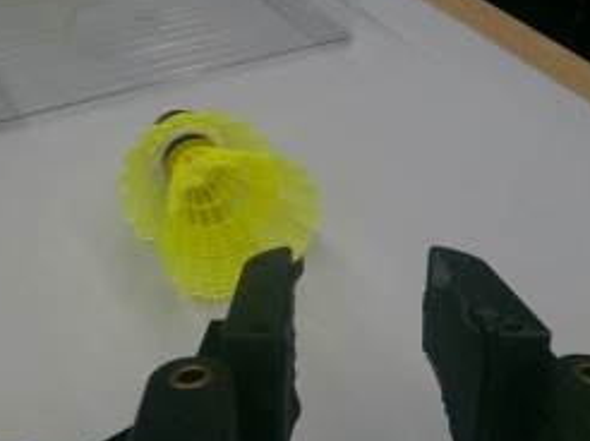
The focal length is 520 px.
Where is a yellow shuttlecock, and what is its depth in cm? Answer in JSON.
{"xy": [219, 200], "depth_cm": 23.6}
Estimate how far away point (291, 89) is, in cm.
32.4
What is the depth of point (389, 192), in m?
0.274
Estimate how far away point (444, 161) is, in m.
0.296
